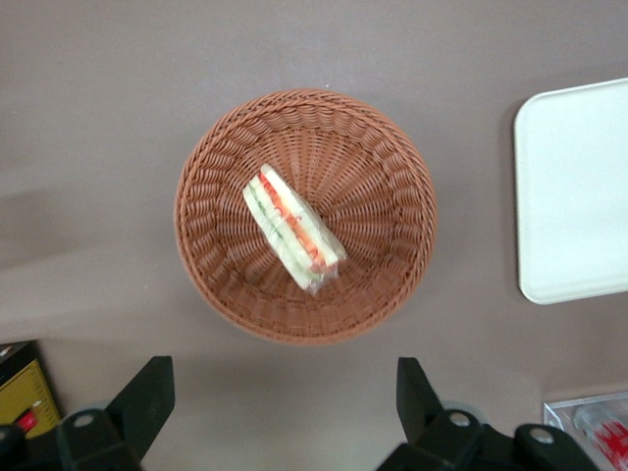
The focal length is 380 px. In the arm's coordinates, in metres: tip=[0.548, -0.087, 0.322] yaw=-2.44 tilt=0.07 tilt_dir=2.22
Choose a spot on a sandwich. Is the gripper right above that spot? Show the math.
Sandwich: at (293, 240)
Spot straight below the gripper: (303, 243)
Gap right in the picture ≈ -0.010 m
Gap up in the picture ≈ 0.001 m
Picture right, in the arm's axes = (cos(yaw), sin(yaw)) = (cos(-2.44), sin(-2.44)) = (-0.764, -0.645)
Picture up, in the arm's axes = (-sin(yaw), cos(yaw)) = (0.645, -0.764)
Move = gap right × picture right + gap up × picture up = -0.010 × (-0.764, -0.645) + 0.001 × (0.645, -0.764) = (0.008, 0.006) m
Target = tip + move = (0.548, -0.087) + (0.008, 0.006) = (0.556, -0.081) m
Length of the move = √(0.008² + 0.006²) = 0.010 m
Lined up (within 0.02 m)? 0.010 < 0.02, so yes
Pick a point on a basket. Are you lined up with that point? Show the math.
Basket: at (397, 196)
Spot straight below the gripper: (303, 243)
Gap right in the picture ≈ 0.110 m
Gap up in the picture ≈ 0.033 m
Picture right, in the arm's axes = (cos(yaw), sin(yaw)) = (cos(-2.44), sin(-2.44)) = (-0.764, -0.645)
Picture up, in the arm's axes = (-sin(yaw), cos(yaw)) = (0.645, -0.764)
Move = gap right × picture right + gap up × picture up = 0.110 × (-0.764, -0.645) + 0.033 × (0.645, -0.764) = (-0.063, -0.096) m
Target = tip + move = (0.548, -0.087) + (-0.063, -0.096) = (0.485, -0.183) m
Length of the move = √((-0.063)² + (-0.096)²) = 0.115 m
Lined up (within 0.02 m)? 0.115 ≥ 0.02, so no
